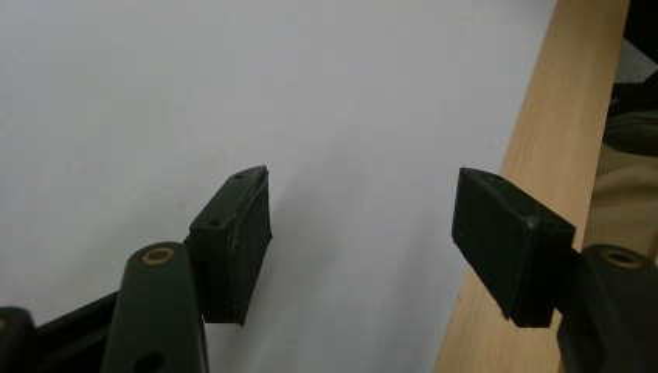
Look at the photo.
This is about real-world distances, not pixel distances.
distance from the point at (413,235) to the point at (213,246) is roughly 105 millimeters
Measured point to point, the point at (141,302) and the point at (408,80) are 160 millimeters apart.
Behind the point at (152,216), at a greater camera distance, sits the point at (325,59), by 39 millimeters.
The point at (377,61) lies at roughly 174 millimeters from the camera.
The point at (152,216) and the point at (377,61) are 129 millimeters apart.
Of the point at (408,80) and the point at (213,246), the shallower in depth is the point at (213,246).
